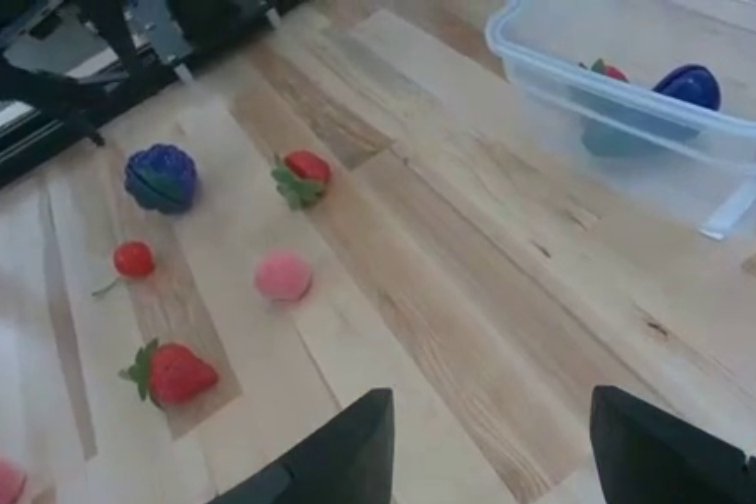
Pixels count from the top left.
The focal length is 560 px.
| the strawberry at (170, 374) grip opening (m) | 0.040 |
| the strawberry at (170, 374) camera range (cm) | 30.6 |
